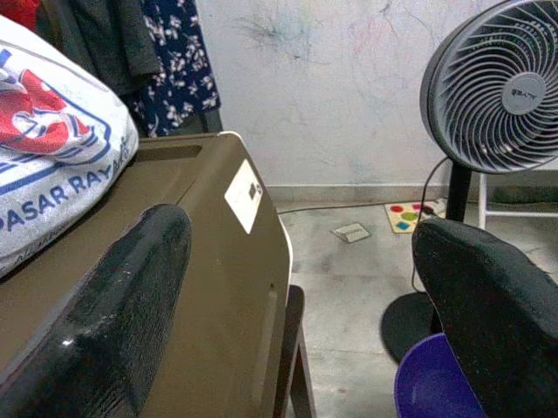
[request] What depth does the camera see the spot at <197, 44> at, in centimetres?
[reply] Approximately 109.5 centimetres
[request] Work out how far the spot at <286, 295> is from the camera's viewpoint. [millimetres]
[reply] Approximately 442 millimetres
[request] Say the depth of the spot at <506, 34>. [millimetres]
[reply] Approximately 504 millimetres
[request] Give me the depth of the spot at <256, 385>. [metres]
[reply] Approximately 0.305 metres
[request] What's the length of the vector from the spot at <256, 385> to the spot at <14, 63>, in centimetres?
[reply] Approximately 32.7 centimetres
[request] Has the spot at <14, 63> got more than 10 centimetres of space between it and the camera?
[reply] Yes
